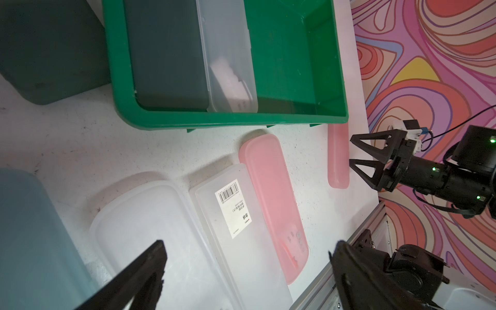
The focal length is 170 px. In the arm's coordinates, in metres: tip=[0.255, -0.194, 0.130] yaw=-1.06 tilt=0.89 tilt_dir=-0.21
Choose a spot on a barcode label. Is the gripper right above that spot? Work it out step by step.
Barcode label: pixel (230, 197)
Going straight down, the gripper lands at: (181, 218)
Offset right in the image ~ 0.048 m
Offset up in the image ~ 0.018 m
Image right, in the arm's axes = (cos(yaw), sin(yaw)) = (cos(-1.06), sin(-1.06)) = (0.489, -0.872)
Image up, in the arm's axes = (-sin(yaw), cos(yaw)) = (0.872, 0.489)
Move = offset right * image right + offset up * image up = 0.048 * (0.489, -0.872) + 0.018 * (0.872, 0.489) = (0.039, -0.033) m
Goal = tip + move = (0.255, -0.194) + (0.039, -0.033) = (0.294, -0.227) m
Distance to move = sqrt(0.039**2 + (-0.033)**2) = 0.051 m
Lined up (within 0.02 m)? 0.051 >= 0.02, so no
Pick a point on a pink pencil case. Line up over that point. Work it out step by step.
Pink pencil case: pixel (260, 152)
Going straight down, the gripper lands at: (181, 218)
Offset right in the image ~ 0.104 m
Offset up in the image ~ 0.073 m
Image right, in the arm's axes = (cos(yaw), sin(yaw)) = (cos(-1.06), sin(-1.06)) = (0.489, -0.872)
Image up, in the arm's axes = (-sin(yaw), cos(yaw)) = (0.872, 0.489)
Move = offset right * image right + offset up * image up = 0.104 * (0.489, -0.872) + 0.073 * (0.872, 0.489) = (0.115, -0.055) m
Goal = tip + move = (0.255, -0.194) + (0.115, -0.055) = (0.370, -0.249) m
Distance to move = sqrt(0.115**2 + (-0.055)**2) = 0.127 m
Lined up before moving (within 0.02 m)? 0.127 >= 0.02, so no
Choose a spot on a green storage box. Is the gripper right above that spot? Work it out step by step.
Green storage box: pixel (292, 27)
Going straight down, the gripper lands at: (181, 218)
Offset right in the image ~ 0.198 m
Offset up in the image ~ 0.320 m
Image right, in the arm's axes = (cos(yaw), sin(yaw)) = (cos(-1.06), sin(-1.06)) = (0.489, -0.872)
Image up, in the arm's axes = (-sin(yaw), cos(yaw)) = (0.872, 0.489)
Move = offset right * image right + offset up * image up = 0.198 * (0.489, -0.872) + 0.320 * (0.872, 0.489) = (0.376, -0.016) m
Goal = tip + move = (0.255, -0.194) + (0.376, -0.016) = (0.631, -0.210) m
Distance to move = sqrt(0.376**2 + (-0.016)**2) = 0.376 m
Lined up (within 0.02 m)? 0.376 >= 0.02, so no
